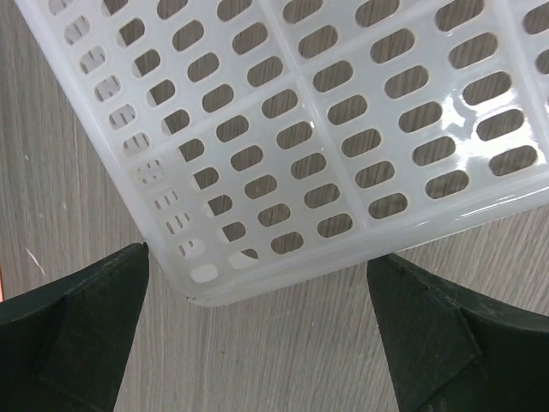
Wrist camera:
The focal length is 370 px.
How far does the surface at <482, 326> sit from the surface at <340, 391>?
A) 20 cm
B) 10 cm
C) 83 cm
D) 41 cm
A)

how far away is the surface at <190, 318> from the camera in this shot
A) 53 cm
B) 26 cm
B)

How much distance lies between the surface at <190, 318> and the surface at <3, 279>, point to point?
A) 4 cm
B) 37 cm
C) 8 cm
D) 17 cm
D)

So how far away from us is the surface at <93, 232> in this picture?
A) 42 cm
B) 26 cm
B)

